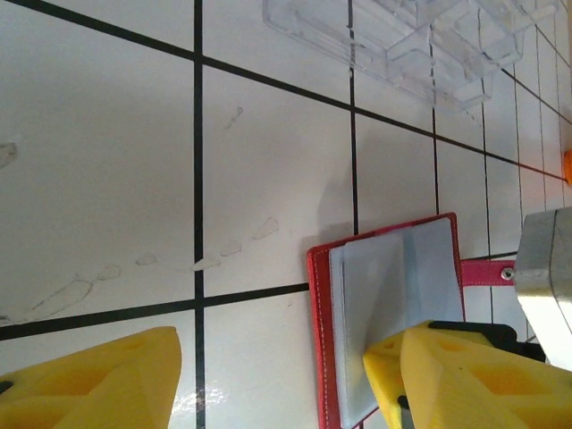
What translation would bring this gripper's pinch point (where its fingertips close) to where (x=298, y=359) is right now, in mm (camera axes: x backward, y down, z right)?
(-79, 36, 6)

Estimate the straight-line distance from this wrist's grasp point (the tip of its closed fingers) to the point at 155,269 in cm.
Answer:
6.2

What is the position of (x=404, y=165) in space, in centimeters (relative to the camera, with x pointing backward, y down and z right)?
(-24.2, -3.5, 8.2)

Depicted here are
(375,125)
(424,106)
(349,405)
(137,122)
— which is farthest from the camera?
(424,106)

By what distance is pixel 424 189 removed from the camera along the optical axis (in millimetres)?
259

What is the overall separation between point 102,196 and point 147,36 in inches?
2.48

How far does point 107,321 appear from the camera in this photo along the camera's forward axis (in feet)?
0.389

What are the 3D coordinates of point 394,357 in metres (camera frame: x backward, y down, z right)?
(-0.174, 0.070, 0.055)

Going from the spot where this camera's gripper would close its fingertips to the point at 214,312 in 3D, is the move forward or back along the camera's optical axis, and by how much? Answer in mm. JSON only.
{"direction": "forward", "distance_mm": 51}

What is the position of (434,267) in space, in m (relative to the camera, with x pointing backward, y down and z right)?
(-0.242, 0.035, 0.103)

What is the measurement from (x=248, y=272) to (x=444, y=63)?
24.7 centimetres

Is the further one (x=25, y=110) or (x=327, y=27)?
(x=327, y=27)

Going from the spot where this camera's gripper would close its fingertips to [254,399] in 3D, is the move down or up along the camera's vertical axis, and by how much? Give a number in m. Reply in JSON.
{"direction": "down", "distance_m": 0.046}

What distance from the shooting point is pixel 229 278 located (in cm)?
15.0

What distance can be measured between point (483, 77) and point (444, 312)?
23.8 centimetres

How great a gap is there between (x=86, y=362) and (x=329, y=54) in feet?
0.607

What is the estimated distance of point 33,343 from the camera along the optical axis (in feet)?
0.345

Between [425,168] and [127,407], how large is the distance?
0.248m

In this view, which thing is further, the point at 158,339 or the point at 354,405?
the point at 354,405

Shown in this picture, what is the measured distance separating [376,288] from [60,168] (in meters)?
0.161

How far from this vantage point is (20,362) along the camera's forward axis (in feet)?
0.337

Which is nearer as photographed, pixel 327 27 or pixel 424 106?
pixel 327 27

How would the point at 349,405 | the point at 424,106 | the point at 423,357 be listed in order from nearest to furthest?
the point at 423,357
the point at 349,405
the point at 424,106

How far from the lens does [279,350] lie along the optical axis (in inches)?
6.51

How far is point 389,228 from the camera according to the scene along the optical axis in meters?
0.223

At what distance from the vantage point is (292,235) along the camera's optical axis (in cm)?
17.4

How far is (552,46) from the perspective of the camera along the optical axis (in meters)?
0.527
